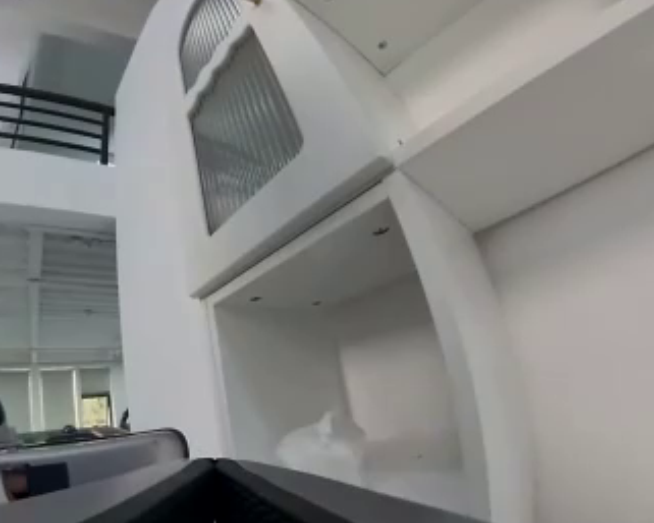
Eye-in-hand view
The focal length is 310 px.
At what distance from the camera does pixel (384, 37) appear?
Answer:
18.6in
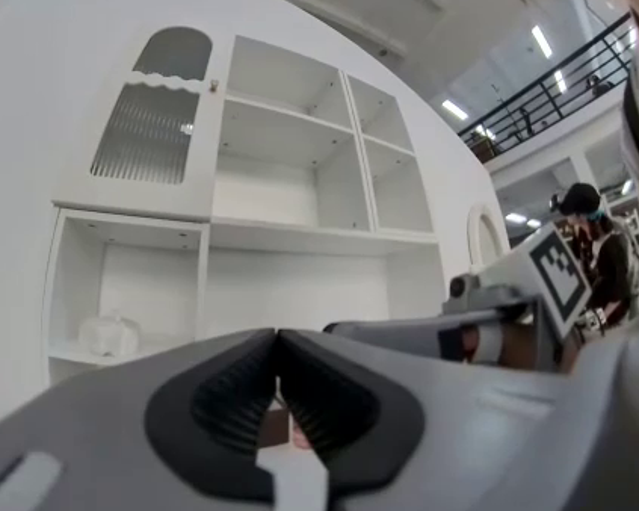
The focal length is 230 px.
At what distance from the camera does pixel (79, 345) appear?
Answer:
10.1in
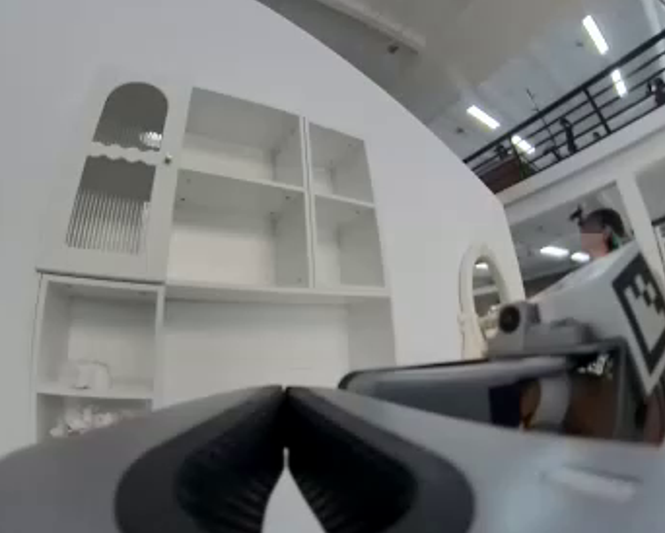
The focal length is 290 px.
At what distance from the camera does pixel (20, 117) appear?
Answer:
23.1in
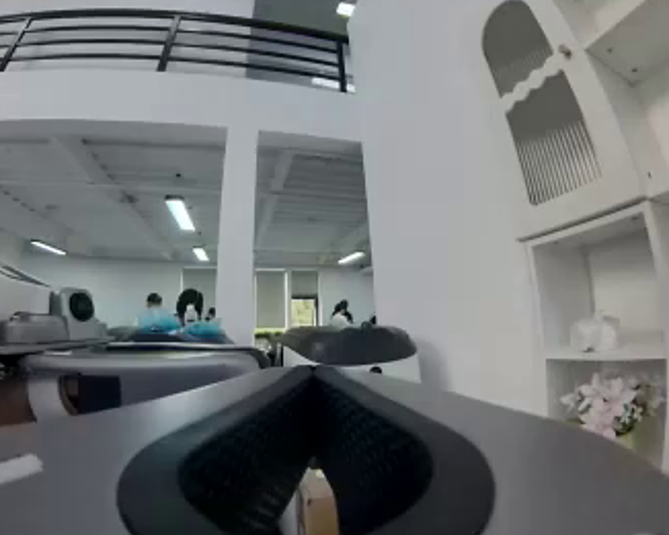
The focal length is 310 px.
At what distance from the camera does pixel (526, 74) appear?
Answer:
22.4in
